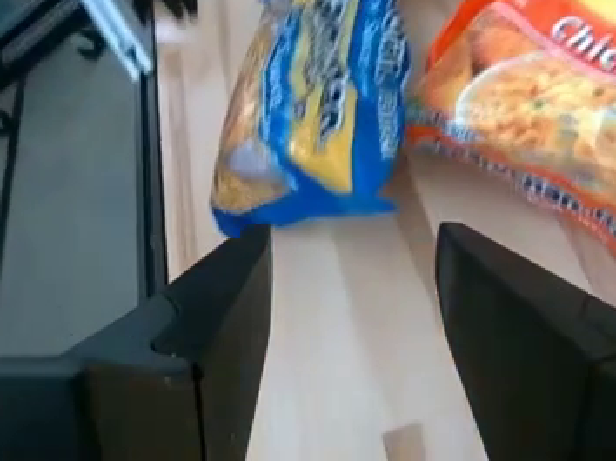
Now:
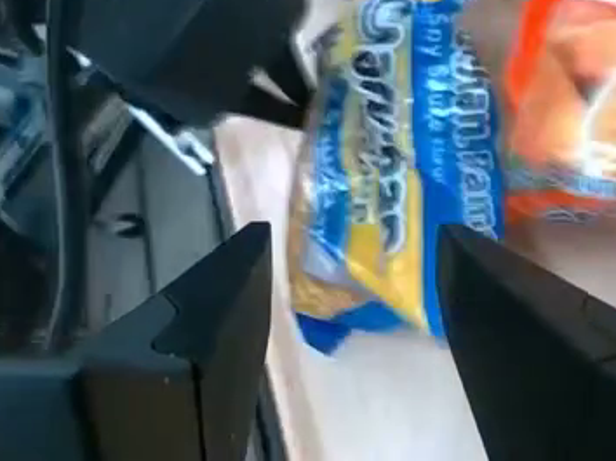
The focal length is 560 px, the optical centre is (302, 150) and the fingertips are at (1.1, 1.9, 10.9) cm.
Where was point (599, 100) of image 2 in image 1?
[480, 78]
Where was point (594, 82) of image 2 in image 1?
[482, 66]
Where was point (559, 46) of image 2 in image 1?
[473, 35]
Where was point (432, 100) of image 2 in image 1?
[365, 44]
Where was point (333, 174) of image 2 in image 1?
[279, 84]
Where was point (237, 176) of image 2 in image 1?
[172, 90]
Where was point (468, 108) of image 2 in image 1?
[388, 57]
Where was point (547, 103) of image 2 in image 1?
[450, 69]
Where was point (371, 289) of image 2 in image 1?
[304, 166]
